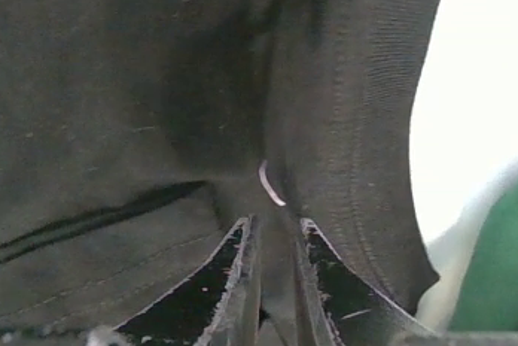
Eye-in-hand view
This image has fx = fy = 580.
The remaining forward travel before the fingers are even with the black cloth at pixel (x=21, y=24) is 2.7 cm.
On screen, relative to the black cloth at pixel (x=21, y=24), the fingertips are lower.
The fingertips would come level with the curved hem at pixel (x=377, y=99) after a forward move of 2.6 cm.
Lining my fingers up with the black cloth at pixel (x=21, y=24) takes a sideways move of 5.8 cm left.
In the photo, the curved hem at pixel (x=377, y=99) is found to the right of the gripper.
